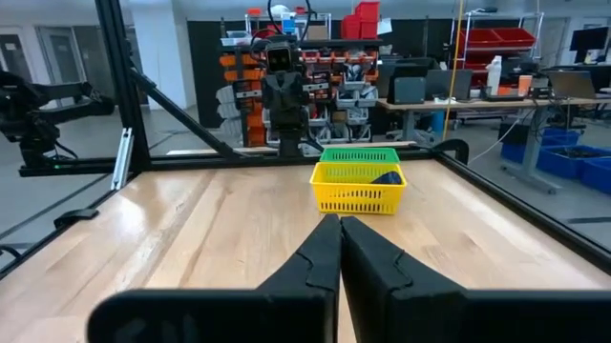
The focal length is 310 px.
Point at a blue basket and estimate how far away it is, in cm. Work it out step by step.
Position in the image: (597, 167)
Opposite edges: (595, 159), (595, 189)
Apparent span = 189 − 159 = 30 px
True span ≈ 22.0 cm
Distance from the camera = focal length × true span ÷ apparent span = 310 × 22.0 ÷ 30 = 227.3 cm
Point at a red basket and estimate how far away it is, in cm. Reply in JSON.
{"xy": [516, 37], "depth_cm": 279.4}
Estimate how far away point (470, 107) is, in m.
1.931
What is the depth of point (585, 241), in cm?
40.1
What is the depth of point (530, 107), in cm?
198.1
